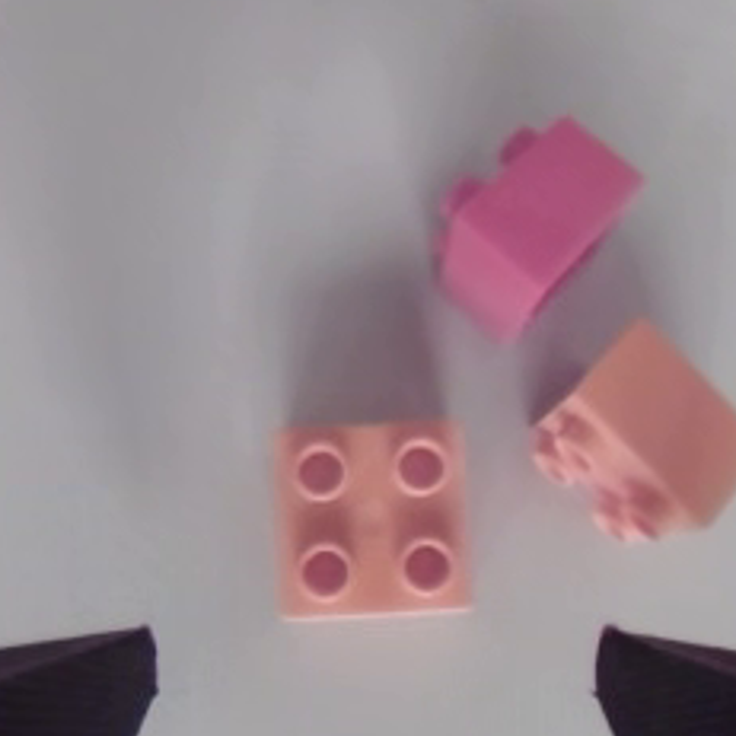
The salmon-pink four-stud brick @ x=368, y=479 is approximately 3 centimetres in width.
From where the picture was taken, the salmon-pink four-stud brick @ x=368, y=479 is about 12 centimetres away.
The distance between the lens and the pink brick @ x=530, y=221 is 11 centimetres.
